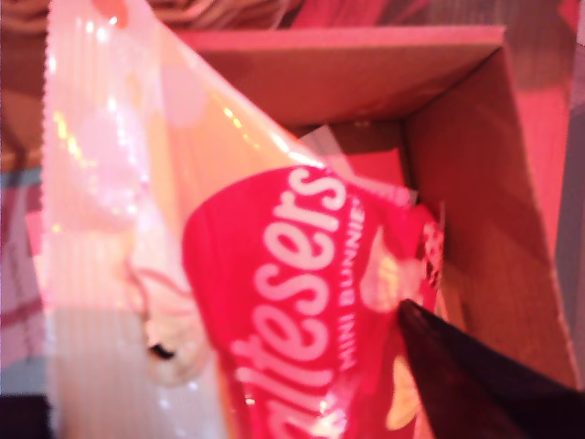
(1) Depth to pixel (459, 341), please.
Solution: Approx. 10.0 centimetres
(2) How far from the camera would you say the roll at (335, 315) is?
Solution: Roll not visible
(3) Give me the depth of pixel (370, 166).
Solution: Approx. 17.8 centimetres
(4) What distance is the bag at (292, 303) from the camera at?
Solution: Approx. 8.1 centimetres
